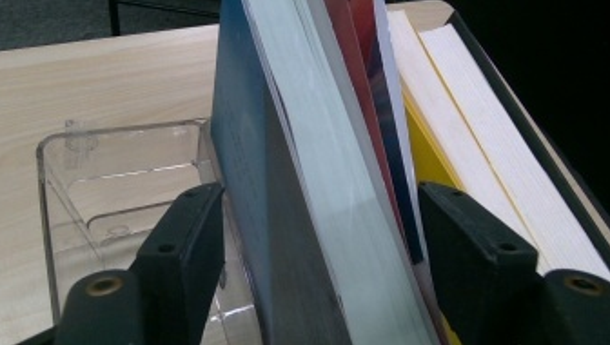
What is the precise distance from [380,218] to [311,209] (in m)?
0.016

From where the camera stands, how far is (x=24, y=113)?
1.046 feet

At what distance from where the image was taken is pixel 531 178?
0.168m

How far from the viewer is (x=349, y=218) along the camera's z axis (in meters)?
0.095

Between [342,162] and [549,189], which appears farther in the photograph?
[549,189]

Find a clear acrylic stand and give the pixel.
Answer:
(115, 195)

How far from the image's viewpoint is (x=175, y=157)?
22.8cm

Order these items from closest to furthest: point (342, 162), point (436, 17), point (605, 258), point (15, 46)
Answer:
point (342, 162), point (605, 258), point (436, 17), point (15, 46)

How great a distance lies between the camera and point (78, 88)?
34.5cm

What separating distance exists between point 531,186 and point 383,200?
105 millimetres

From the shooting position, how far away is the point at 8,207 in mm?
284

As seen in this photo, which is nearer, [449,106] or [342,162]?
[342,162]

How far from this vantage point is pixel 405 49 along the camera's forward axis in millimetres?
182

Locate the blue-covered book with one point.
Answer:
(296,242)

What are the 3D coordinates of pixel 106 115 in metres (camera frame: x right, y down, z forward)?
(-0.177, -0.051, 0.342)

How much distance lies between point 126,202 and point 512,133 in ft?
0.906

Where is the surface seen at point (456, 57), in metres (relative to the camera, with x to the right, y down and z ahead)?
(0.070, -0.054, 0.190)

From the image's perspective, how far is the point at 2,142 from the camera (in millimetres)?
303

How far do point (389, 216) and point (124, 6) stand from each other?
1353 mm
